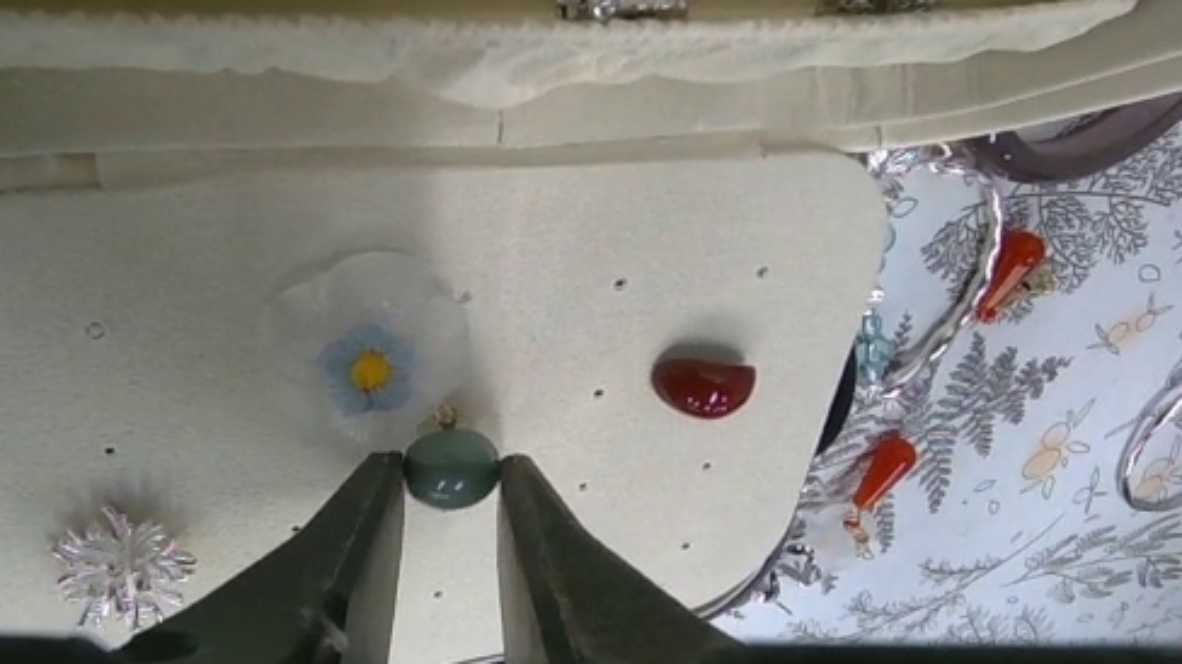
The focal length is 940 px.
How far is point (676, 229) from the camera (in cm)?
14.3
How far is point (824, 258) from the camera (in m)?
0.15
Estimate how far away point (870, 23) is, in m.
0.11
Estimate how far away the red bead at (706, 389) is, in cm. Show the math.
True size ~ 1.7 cm
Edges: (653, 382), (749, 395)
Size in pixels = sqrt((749 - 653)**2 + (395 - 382)**2) = 97 px
Distance from the camera = focal length * true size / size in pixels = 940 * 1.7 / 97 = 16.5 cm
